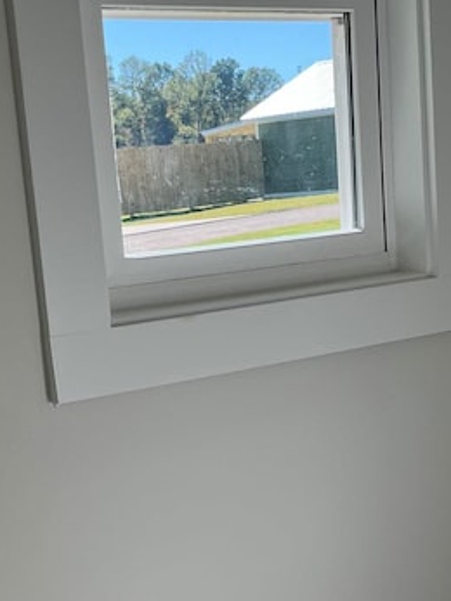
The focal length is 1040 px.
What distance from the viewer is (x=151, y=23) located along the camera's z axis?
1532 millimetres

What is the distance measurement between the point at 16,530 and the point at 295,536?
469 millimetres

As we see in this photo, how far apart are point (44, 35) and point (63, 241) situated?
0.25 meters

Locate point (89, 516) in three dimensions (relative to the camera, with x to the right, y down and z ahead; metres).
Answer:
(-0.19, 0.30, 1.41)

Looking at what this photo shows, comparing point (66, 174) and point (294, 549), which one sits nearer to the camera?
point (66, 174)

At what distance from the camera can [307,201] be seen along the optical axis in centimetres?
171

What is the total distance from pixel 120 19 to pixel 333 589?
93 cm

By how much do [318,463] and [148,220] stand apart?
461mm

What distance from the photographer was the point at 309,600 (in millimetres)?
1622

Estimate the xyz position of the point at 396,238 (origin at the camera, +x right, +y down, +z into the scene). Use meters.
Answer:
(0.29, -0.10, 1.77)

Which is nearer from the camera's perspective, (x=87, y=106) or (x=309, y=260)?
(x=87, y=106)

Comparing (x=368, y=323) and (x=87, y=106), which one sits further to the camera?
(x=368, y=323)

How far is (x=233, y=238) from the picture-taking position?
5.35 feet

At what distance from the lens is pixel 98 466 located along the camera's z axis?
1.42m

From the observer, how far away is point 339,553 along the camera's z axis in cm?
165

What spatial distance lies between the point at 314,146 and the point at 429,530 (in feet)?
2.22

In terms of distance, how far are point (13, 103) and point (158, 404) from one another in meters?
0.45

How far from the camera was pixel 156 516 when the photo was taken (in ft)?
4.83

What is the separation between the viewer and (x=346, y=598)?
1662 millimetres

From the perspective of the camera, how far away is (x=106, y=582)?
143 centimetres

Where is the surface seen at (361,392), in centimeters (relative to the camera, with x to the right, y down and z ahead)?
(22, 15, 166)
